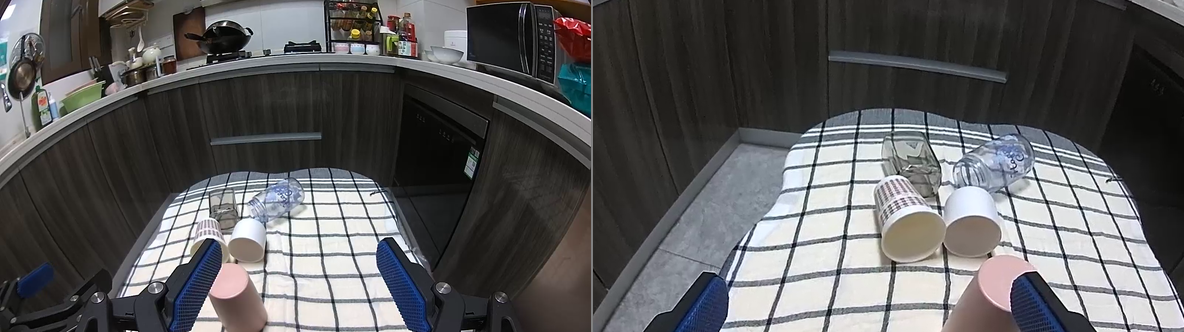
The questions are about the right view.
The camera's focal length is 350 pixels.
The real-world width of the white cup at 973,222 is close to 64 mm.
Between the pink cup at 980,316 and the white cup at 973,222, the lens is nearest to the pink cup.
